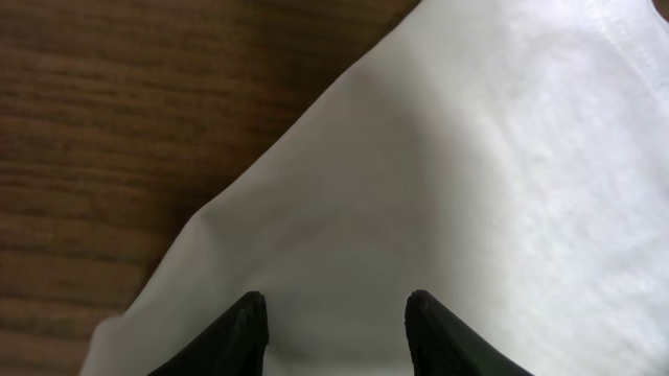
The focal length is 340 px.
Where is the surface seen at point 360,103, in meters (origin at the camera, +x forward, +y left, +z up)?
(0.109, -0.007, 0.027)

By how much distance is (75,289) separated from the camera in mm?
92

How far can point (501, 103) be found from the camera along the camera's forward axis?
0.116m

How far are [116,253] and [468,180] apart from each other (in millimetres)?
109

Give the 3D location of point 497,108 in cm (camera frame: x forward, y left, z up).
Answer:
(11.6, -5.4, 2.8)

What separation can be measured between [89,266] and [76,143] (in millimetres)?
35

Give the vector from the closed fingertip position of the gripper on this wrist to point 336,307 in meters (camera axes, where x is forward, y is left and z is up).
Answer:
(0.010, 0.000, -0.003)

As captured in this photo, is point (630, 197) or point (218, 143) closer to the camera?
point (218, 143)

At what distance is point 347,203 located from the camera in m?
0.106

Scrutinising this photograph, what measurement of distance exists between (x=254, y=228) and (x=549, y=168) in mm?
102

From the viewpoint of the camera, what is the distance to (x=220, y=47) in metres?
0.104

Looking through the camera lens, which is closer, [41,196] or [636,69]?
[41,196]

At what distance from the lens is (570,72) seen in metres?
0.121

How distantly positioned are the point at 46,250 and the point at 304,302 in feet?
0.239

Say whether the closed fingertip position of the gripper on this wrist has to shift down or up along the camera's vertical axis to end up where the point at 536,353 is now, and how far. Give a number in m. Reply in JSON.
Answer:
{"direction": "down", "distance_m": 0.022}

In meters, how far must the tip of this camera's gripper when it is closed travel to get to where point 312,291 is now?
0.011

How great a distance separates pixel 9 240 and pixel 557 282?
0.167m

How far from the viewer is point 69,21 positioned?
0.319 ft

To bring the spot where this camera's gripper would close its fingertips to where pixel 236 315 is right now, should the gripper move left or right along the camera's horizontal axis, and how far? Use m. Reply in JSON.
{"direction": "left", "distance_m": 0.022}

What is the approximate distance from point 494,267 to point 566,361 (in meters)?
0.041

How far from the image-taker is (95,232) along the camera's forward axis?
3.71 inches

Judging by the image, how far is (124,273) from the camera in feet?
0.310

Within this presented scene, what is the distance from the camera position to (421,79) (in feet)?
0.365

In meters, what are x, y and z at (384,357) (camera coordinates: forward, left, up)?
(0.106, -0.015, -0.053)

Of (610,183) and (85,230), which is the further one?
(610,183)
